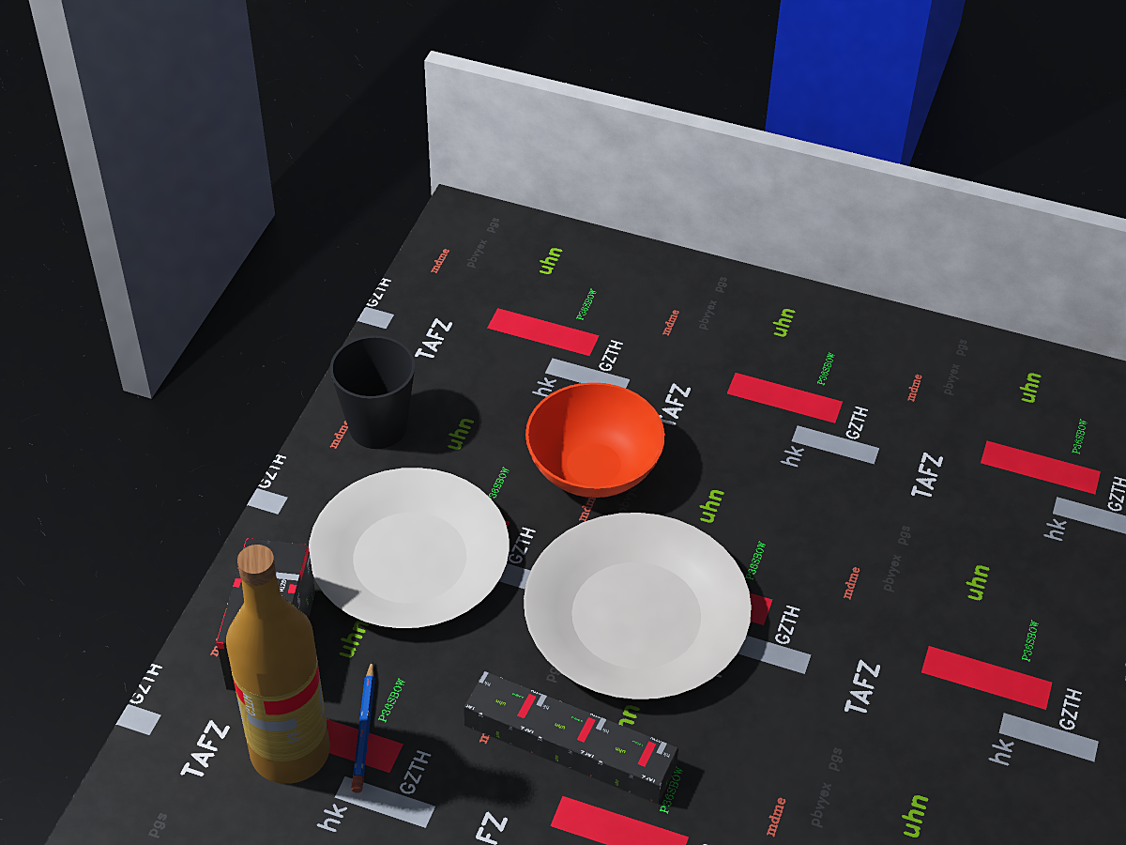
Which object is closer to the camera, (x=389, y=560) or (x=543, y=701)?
(x=543, y=701)

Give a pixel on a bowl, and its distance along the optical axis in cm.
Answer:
(595, 438), 206.9 cm

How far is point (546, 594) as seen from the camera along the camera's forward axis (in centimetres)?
192.1

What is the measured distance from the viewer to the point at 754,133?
2.124 meters

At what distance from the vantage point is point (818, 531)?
1997 millimetres

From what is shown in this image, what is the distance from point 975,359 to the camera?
2159 millimetres

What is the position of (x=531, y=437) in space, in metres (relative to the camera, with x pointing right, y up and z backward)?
(-0.033, -0.016, -2.020)

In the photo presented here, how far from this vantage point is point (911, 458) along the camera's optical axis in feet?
6.768

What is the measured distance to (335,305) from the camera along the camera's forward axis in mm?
3463

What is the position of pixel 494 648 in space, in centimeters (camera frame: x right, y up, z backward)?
(-6.7, -22.3, -189.7)

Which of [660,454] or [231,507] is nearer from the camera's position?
[660,454]

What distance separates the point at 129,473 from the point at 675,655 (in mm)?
1564

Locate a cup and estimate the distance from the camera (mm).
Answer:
(374, 377), 2072 mm

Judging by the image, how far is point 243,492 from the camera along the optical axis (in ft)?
10.433

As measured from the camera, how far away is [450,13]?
402.2 cm

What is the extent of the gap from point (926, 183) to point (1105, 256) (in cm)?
20.7

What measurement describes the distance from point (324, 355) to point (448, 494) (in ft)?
4.677

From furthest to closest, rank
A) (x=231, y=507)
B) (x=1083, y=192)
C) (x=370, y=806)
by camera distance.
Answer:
(x=1083, y=192), (x=231, y=507), (x=370, y=806)

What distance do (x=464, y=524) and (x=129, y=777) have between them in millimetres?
426
